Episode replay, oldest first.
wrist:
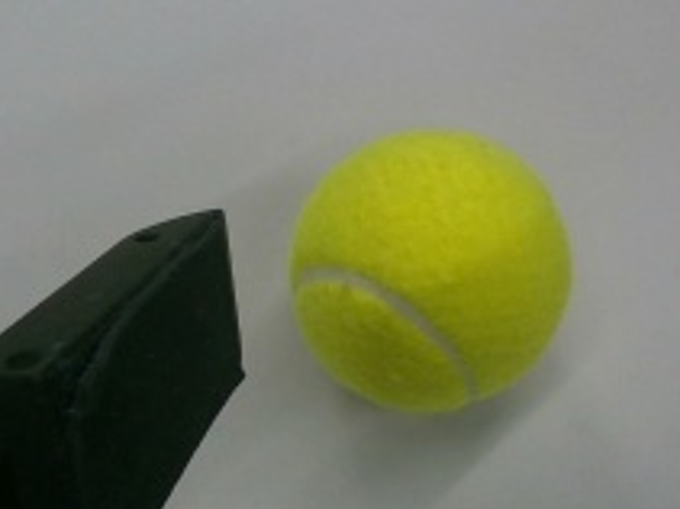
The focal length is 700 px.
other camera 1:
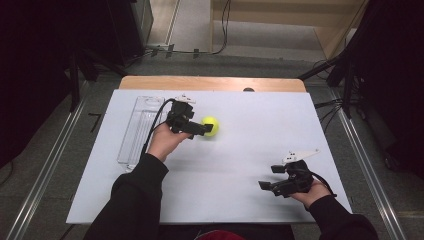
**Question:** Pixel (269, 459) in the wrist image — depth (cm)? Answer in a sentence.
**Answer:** That's 18.2 cm.

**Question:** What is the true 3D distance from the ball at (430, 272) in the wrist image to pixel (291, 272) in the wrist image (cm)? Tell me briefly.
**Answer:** Around 3.6 cm.

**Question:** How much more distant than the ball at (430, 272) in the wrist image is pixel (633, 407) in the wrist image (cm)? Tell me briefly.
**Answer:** Just about 5.2 cm.

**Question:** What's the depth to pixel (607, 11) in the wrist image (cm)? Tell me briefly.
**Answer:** Looks like 26.1 cm.

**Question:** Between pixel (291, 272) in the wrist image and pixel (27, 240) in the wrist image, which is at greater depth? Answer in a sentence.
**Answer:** I'd go with pixel (27, 240) in the wrist image.

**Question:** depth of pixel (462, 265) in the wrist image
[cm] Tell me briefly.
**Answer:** About 13.7 cm.

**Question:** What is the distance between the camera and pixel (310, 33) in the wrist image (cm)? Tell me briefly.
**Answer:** About 24.6 cm from the camera.

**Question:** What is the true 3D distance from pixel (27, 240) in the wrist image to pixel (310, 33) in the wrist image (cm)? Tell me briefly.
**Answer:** Approximately 11.0 cm.

